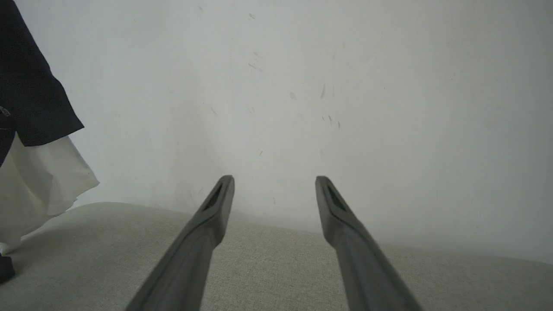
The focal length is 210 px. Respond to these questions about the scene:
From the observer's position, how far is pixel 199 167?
593mm

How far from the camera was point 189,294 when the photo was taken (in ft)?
0.204

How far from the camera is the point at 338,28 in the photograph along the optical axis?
1.270ft

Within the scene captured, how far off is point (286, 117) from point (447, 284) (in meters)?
0.381

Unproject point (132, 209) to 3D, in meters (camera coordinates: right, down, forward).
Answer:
(-0.343, 0.133, 0.520)

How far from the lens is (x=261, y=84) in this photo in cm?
46.7

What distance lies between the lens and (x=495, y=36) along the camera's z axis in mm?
311

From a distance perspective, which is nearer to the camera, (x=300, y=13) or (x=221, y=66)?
(x=300, y=13)

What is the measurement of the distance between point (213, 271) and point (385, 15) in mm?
496

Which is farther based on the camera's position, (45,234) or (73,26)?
(73,26)

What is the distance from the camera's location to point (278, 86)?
455 mm

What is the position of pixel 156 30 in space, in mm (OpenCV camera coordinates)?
(-285, -304, 517)

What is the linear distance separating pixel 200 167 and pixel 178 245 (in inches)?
21.55

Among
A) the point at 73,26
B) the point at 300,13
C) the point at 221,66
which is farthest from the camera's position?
the point at 73,26

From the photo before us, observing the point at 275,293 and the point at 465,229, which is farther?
the point at 465,229

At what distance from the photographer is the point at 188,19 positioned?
1.581 ft

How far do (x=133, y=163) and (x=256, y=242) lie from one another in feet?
1.732

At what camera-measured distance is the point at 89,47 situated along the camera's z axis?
0.603 m

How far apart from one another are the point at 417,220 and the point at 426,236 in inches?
1.66

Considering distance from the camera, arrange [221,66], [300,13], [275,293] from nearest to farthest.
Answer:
[275,293] → [300,13] → [221,66]

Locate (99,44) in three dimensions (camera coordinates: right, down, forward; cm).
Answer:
(-49.0, -31.3, 58.7)

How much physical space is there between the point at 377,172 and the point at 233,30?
42.2cm

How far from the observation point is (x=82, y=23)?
1.922 ft
